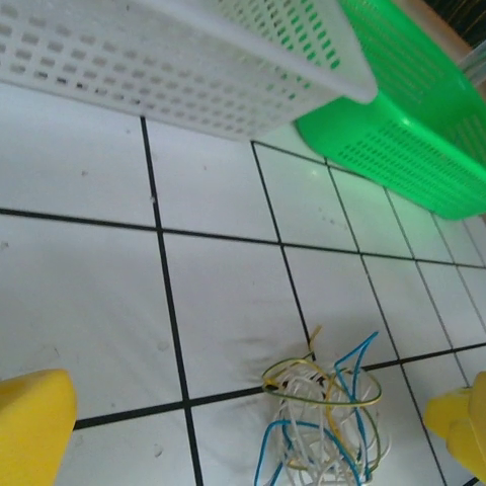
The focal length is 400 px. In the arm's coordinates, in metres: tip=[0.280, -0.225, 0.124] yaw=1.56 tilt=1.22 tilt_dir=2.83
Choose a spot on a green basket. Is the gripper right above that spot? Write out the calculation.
Green basket: at (427, 139)
Where the gripper would land: (95, 458)
Offset right in the picture ≈ 0.182 m
Offset up in the picture ≈ 0.251 m
Picture right, in the arm's axes = (cos(yaw), sin(yaw)) = (cos(1.56), sin(1.56)) = (0.011, 1.000)
Picture up, in the arm's axes = (-sin(yaw), cos(yaw)) = (-1.000, 0.011)
Move = offset right * picture right + offset up * picture up = 0.182 * (0.011, 1.000) + 0.251 * (-1.000, 0.011) = (-0.249, 0.185) m
Goal = tip + move = (0.280, -0.225) + (-0.249, 0.185) = (0.031, -0.040) m
Distance to move = sqrt((-0.249)^2 + 0.185^2) = 0.310 m
Lined up (within 0.02 m)? 0.310 >= 0.02, so no
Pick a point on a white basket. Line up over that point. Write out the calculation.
White basket: at (225, 68)
Where the gripper would land: (95, 458)
Offset right in the picture ≈ -0.007 m, ignoring height (the point only appears right of the landing spot because of the viewpoint)
Offset up in the picture ≈ 0.181 m
Picture right, in the arm's axes = (cos(yaw), sin(yaw)) = (cos(1.56), sin(1.56)) = (0.011, 1.000)
Picture up, in the arm's axes = (-sin(yaw), cos(yaw)) = (-1.000, 0.011)
Move = offset right * picture right + offset up * picture up = -0.007 * (0.011, 1.000) + 0.181 * (-1.000, 0.011) = (-0.181, -0.005) m
Goal = tip + move = (0.280, -0.225) + (-0.181, -0.005) = (0.099, -0.230) m
Distance to move = sqrt((-0.181)^2 + (-0.005)^2) = 0.181 m
Lined up before moving (within 0.02 m)? 0.181 >= 0.02, so no
